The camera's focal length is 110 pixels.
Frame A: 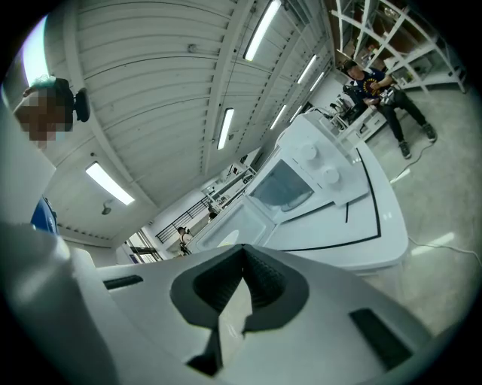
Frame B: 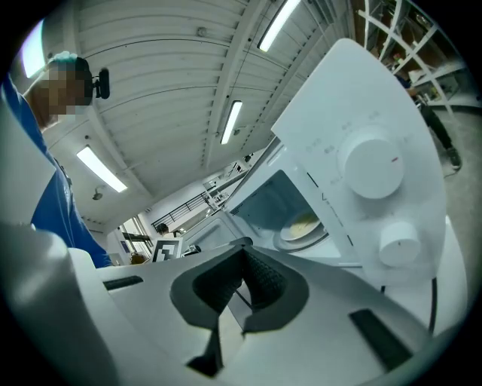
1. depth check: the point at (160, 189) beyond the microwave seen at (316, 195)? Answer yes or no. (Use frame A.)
Yes.
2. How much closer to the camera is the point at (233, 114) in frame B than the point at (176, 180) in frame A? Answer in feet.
3.3 feet.
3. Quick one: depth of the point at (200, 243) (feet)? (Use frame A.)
Roughly 1.3 feet.
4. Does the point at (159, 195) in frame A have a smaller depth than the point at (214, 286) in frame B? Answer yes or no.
No.
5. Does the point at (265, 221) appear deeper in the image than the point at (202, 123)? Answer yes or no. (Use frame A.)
No.
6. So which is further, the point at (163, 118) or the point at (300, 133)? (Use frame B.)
The point at (163, 118).
